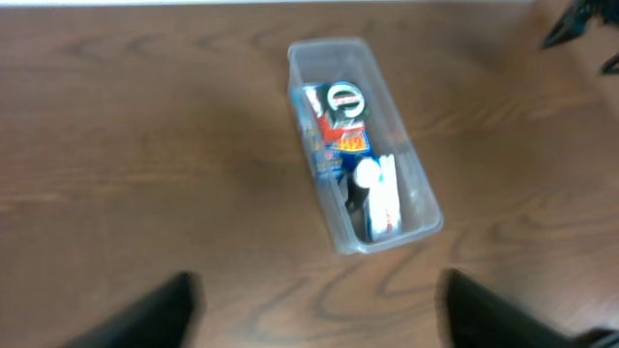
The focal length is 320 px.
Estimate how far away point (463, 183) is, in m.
0.556
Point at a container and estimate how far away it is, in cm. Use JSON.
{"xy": [330, 61], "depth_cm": 51.5}
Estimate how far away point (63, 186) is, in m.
0.420
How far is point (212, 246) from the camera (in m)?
0.429
